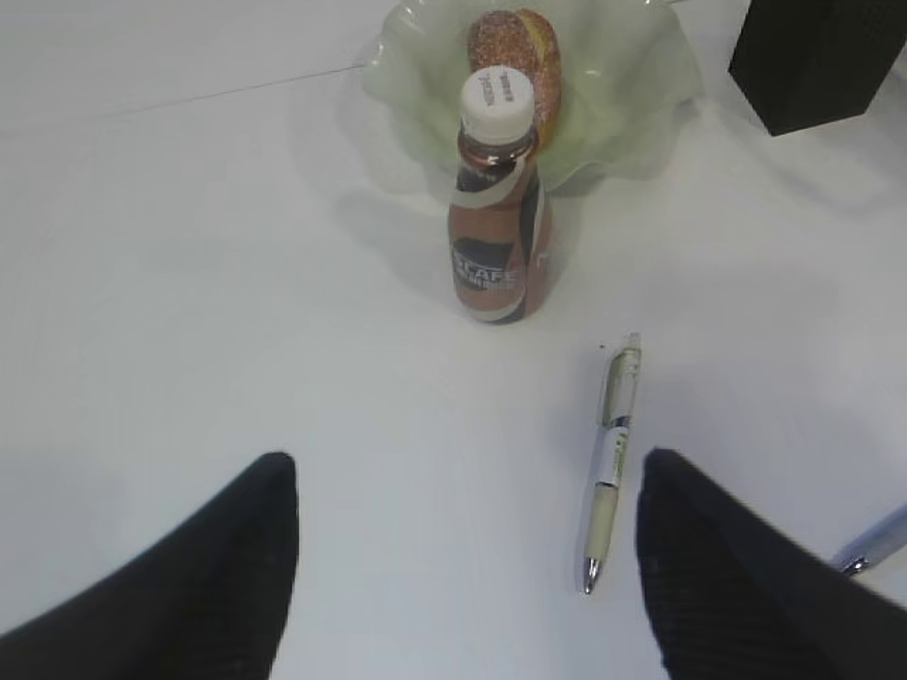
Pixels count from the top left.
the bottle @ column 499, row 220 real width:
4.5 centimetres
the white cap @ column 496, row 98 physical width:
3.1 centimetres
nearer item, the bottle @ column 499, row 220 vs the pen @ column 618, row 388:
The bottle
